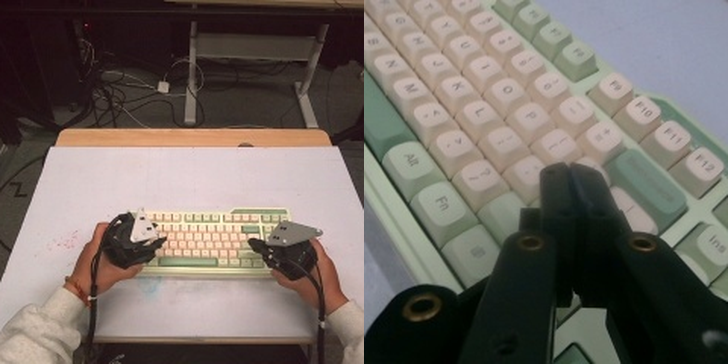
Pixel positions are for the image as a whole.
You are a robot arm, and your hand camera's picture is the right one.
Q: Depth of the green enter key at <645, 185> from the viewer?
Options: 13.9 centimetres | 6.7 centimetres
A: 13.9 centimetres
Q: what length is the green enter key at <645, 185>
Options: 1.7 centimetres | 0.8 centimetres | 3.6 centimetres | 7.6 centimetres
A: 3.6 centimetres
